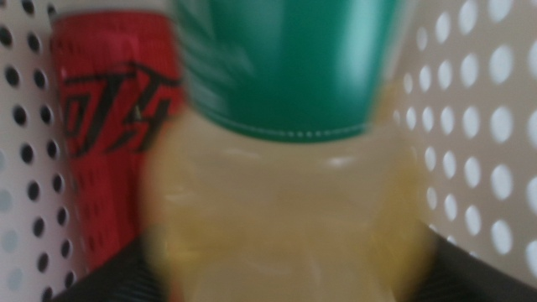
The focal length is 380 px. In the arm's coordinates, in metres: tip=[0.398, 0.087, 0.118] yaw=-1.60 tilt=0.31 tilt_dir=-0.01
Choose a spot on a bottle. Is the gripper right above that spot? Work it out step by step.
Bottle: pixel (282, 184)
Where the gripper would land: (278, 194)
Gap right in the image ≈ 0.003 m
Gap up in the image ≈ 0.005 m
Image right, in the arm's axes = (cos(yaw), sin(yaw)) = (cos(-1.60), sin(-1.60)) = (-0.029, -1.000)
Image up, in the arm's axes = (-sin(yaw), cos(yaw)) = (1.000, -0.029)
Move = gap right * image right + gap up * image up = 0.003 * (-0.029, -1.000) + 0.005 * (1.000, -0.029) = (0.005, -0.003) m
New position = tip + move = (0.398, 0.087) + (0.005, -0.003) = (0.403, 0.084) m
Distance to move = sqrt(0.005^2 + (-0.003)^2) = 0.006 m
Lined up (within 0.02 m)? 0.006 < 0.02, so yes
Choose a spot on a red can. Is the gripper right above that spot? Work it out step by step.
Red can: pixel (112, 44)
Where the gripper would land: (278, 194)
Gap right in the image ≈ -0.074 m
Gap up in the image ≈ 0.080 m
Image right, in the arm's axes = (cos(yaw), sin(yaw)) = (cos(-1.60), sin(-1.60)) = (-0.029, -1.000)
Image up, in the arm's axes = (-sin(yaw), cos(yaw)) = (1.000, -0.029)
Move = gap right * image right + gap up * image up = -0.074 * (-0.029, -1.000) + 0.080 * (1.000, -0.029) = (0.082, 0.072) m
New position = tip + move = (0.398, 0.087) + (0.082, 0.072) = (0.480, 0.159) m
Distance to move = sqrt(0.082^2 + 0.072^2) = 0.109 m
Lined up (within 0.02 m)? 0.109 >= 0.02, so no
